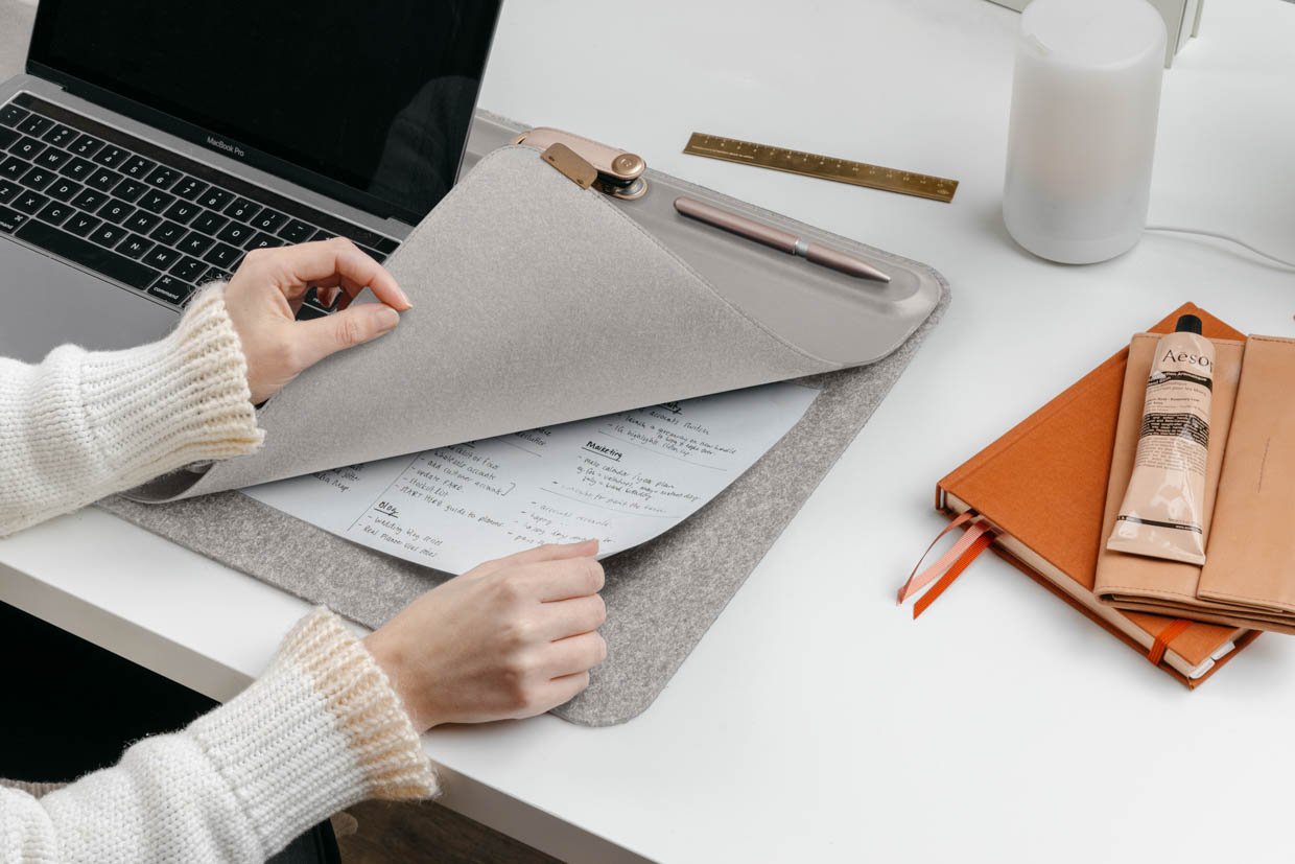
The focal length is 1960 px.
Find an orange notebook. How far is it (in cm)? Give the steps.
Location: (1068, 513)
Opposite edges: (1027, 417), (1191, 686)
Size in pixels = √((1191 − 1027)² + (686 − 417)²) = 315 px
Real size ≈ 16.4 cm
Depth = focal length × real size ÷ size in pixels = 1960 × 16.4 ÷ 315 = 102.0 cm
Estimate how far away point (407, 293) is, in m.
1.046
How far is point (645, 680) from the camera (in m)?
0.976
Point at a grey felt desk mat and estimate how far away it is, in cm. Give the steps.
Location: (637, 577)
Opposite edges: (100, 506), (935, 324)
Size in pixels = √((935 − 100)² + (506 − 324)²) = 855 px
Real size ≈ 44.9 cm
Depth = focal length × real size ÷ size in pixels = 1960 × 44.9 ÷ 855 = 102.9 cm
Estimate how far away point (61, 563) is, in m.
1.042
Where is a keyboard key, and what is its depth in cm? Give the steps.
Location: (87, 254)
Opposite edges: (21, 227), (152, 280)
Size in pixels = √((152 − 21)² + (280 − 227)²) = 141 px
Real size ≈ 8.5 cm
Depth = focal length × real size ÷ size in pixels = 1960 × 8.5 ÷ 141 = 118.2 cm
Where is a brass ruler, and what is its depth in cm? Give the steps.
Location: (821, 166)
Opposite edges: (689, 143), (956, 189)
Size in pixels = √((956 − 689)² + (189 − 143)²) = 271 px
Real size ≈ 17.0 cm
Depth = focal length × real size ÷ size in pixels = 1960 × 17.0 ÷ 271 = 123.0 cm
